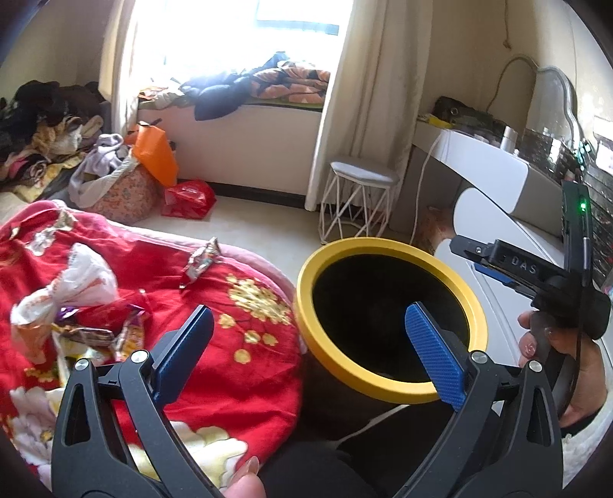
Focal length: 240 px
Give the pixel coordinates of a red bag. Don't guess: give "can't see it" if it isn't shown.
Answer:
(188, 197)
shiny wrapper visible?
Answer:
Yes.
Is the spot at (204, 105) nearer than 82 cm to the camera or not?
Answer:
No.
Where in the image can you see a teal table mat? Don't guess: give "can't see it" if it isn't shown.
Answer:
can't see it
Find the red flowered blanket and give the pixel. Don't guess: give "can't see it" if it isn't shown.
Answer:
(229, 344)
